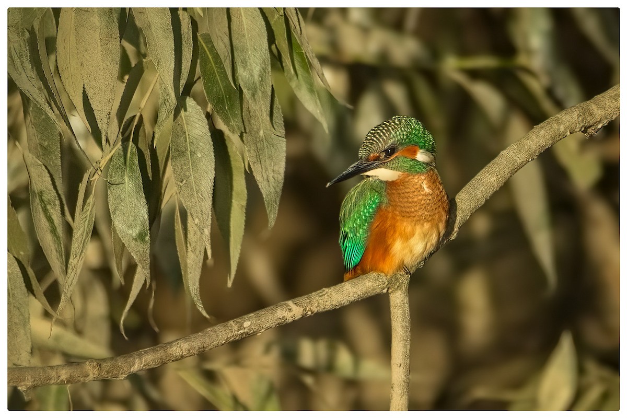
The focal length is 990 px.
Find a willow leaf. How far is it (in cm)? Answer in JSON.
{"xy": [258, 106], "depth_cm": 64.4}
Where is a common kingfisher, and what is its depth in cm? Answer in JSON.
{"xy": [393, 201], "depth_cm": 71.3}
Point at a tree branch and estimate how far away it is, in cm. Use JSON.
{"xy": [345, 291], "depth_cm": 66.9}
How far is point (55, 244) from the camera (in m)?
0.69
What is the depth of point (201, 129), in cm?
63.2
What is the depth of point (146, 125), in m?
0.65
